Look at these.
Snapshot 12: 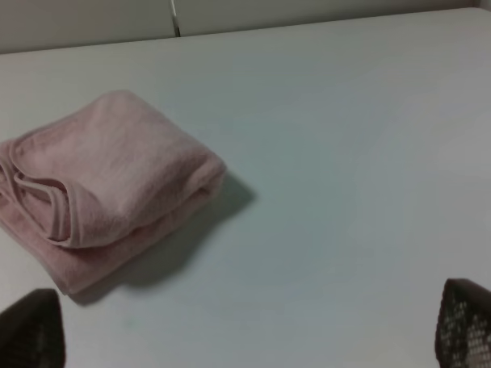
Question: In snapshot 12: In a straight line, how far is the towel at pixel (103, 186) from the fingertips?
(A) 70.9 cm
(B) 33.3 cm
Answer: B

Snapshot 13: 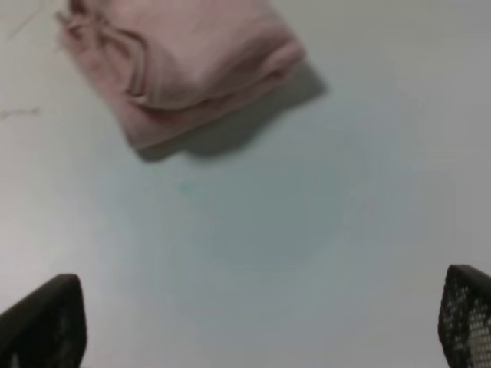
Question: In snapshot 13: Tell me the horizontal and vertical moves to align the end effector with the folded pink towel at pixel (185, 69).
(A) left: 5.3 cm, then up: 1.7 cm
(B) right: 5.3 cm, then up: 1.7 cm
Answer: A

